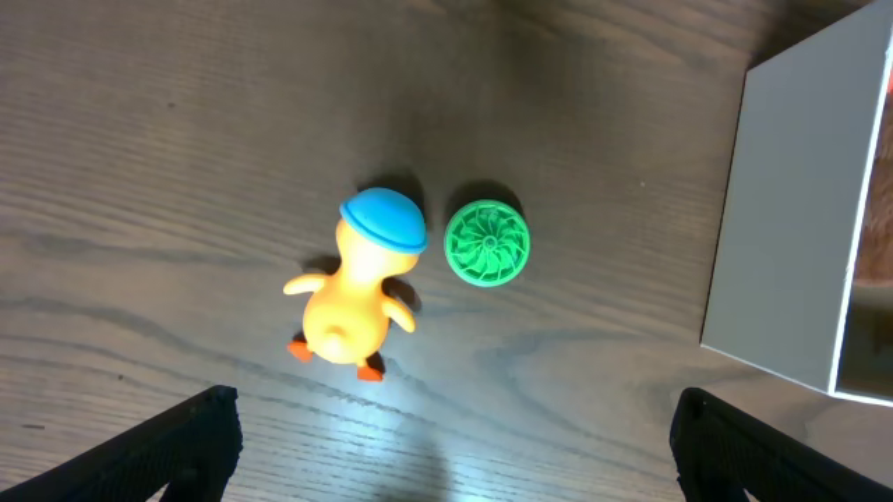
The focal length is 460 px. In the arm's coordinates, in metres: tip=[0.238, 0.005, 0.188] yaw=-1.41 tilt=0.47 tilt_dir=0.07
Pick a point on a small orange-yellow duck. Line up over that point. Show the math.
Small orange-yellow duck: pixel (352, 311)
Spot straight below the gripper: (433, 306)
Gap right in the image ~ -0.046 m
Gap up in the image ~ 0.000 m
Image right, in the arm's axes = (cos(yaw), sin(yaw)) = (cos(-1.41), sin(-1.41)) = (0.160, -0.987)
Image up, in the arm's axes = (-sin(yaw), cos(yaw)) = (0.987, 0.160)
Move = gap right * image right + gap up * image up = -0.046 * (0.160, -0.987) + 0.000 * (0.987, 0.160) = (-0.007, 0.045) m
Goal = tip + move = (0.238, 0.005) + (-0.007, 0.045) = (0.231, 0.050) m
Length of the move = sqrt((-0.007)**2 + 0.045**2) = 0.046 m
Lined up before the move (within 0.02 m)? 0.046 >= 0.02, so no
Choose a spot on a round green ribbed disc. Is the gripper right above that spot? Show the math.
Round green ribbed disc: pixel (489, 234)
Spot straight below the gripper: (433, 306)
Gap right in the image ~ 0.032 m
Gap up in the image ~ 0.046 m
Image right, in the arm's axes = (cos(yaw), sin(yaw)) = (cos(-1.41), sin(-1.41)) = (0.160, -0.987)
Image up, in the arm's axes = (-sin(yaw), cos(yaw)) = (0.987, 0.160)
Move = gap right * image right + gap up * image up = 0.032 * (0.160, -0.987) + 0.046 * (0.987, 0.160) = (0.051, -0.024) m
Goal = tip + move = (0.238, 0.005) + (0.051, -0.024) = (0.289, -0.019) m
Length of the move = sqrt(0.051**2 + (-0.024)**2) = 0.056 m
Lined up (within 0.02 m)? 0.056 >= 0.02, so no
